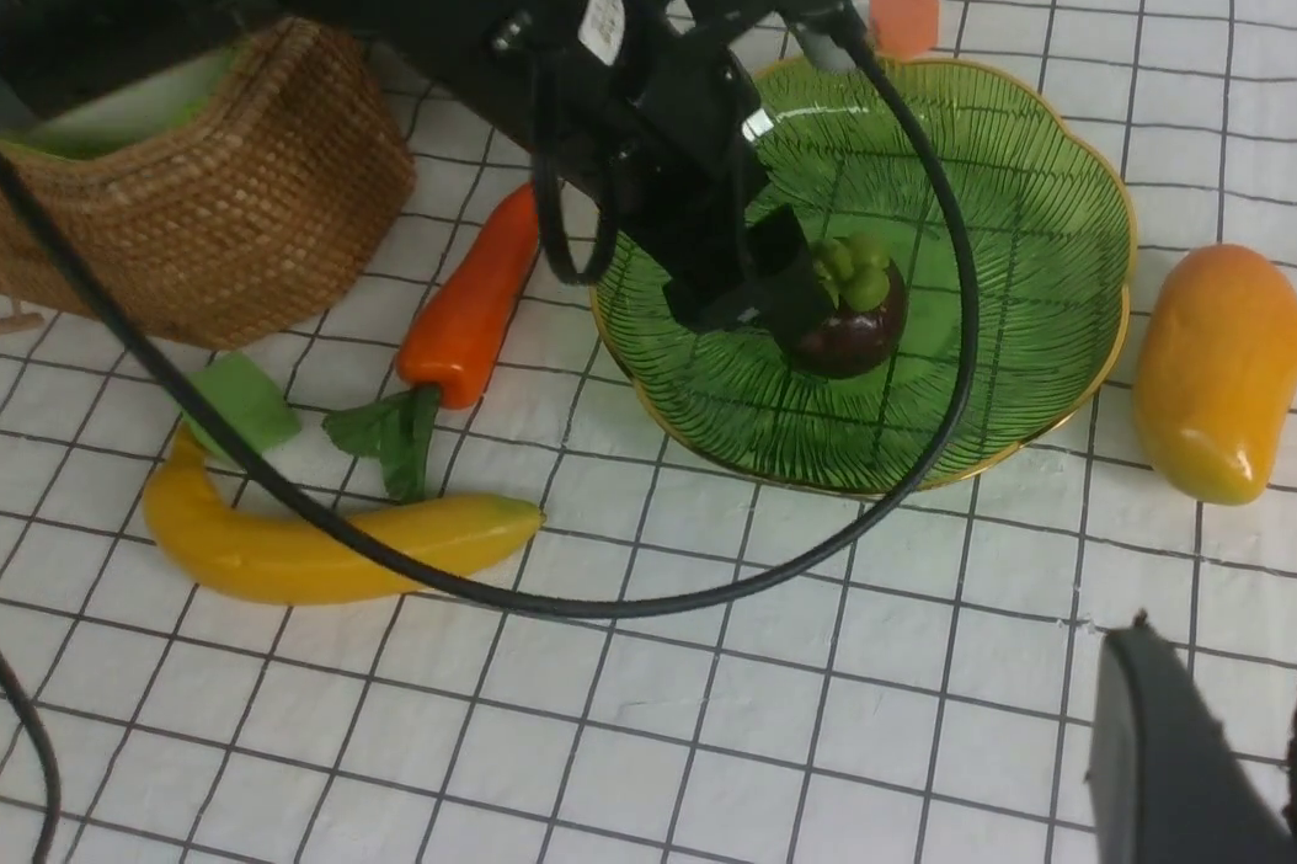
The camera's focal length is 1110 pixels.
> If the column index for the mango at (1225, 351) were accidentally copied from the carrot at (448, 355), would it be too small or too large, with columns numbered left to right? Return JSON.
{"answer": "too small"}
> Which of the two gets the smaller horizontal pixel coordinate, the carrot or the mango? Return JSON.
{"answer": "the carrot"}
